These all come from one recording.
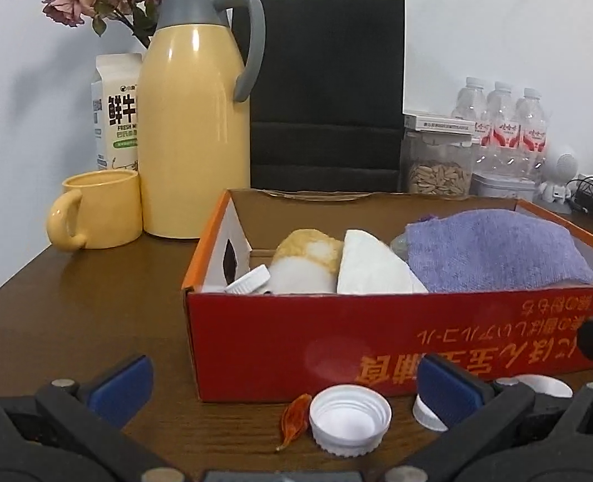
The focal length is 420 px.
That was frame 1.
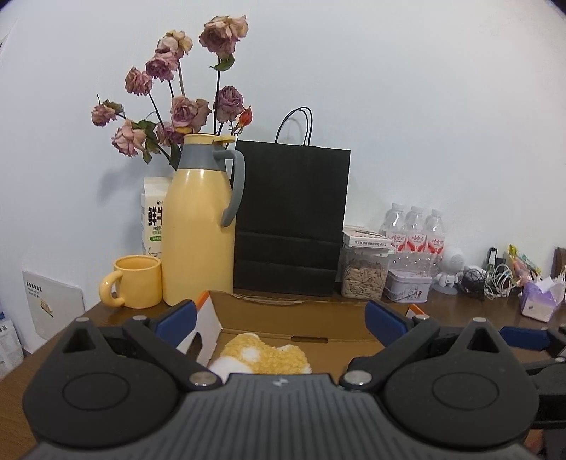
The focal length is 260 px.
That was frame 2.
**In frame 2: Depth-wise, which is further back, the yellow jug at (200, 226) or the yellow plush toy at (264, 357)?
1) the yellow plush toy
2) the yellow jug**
2

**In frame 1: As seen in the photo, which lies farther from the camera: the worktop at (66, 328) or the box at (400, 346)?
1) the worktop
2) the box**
1

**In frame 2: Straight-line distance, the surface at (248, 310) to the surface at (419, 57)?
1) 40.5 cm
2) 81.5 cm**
2

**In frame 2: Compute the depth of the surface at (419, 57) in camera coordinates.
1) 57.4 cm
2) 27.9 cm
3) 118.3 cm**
1

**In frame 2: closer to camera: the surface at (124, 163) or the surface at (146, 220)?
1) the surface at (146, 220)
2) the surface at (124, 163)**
1

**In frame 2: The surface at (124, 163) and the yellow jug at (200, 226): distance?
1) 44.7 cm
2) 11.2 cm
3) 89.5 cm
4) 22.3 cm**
1

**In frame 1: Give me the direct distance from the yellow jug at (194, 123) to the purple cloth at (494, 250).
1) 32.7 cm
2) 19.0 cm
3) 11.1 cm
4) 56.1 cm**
1

